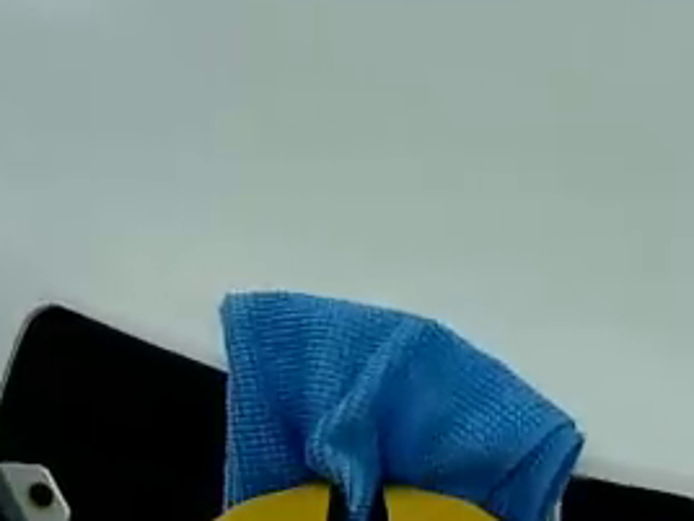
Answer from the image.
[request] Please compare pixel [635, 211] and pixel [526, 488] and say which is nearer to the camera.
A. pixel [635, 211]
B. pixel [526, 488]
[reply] B.
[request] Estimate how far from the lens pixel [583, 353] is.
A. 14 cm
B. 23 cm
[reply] A.
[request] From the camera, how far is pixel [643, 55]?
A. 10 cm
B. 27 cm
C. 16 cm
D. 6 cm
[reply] C.
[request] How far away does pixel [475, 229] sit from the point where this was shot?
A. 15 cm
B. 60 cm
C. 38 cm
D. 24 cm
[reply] A.
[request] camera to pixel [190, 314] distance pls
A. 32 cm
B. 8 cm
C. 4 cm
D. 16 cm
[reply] D.
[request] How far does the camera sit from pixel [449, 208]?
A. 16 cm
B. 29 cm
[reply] A.
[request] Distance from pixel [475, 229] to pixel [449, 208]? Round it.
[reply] 1 cm
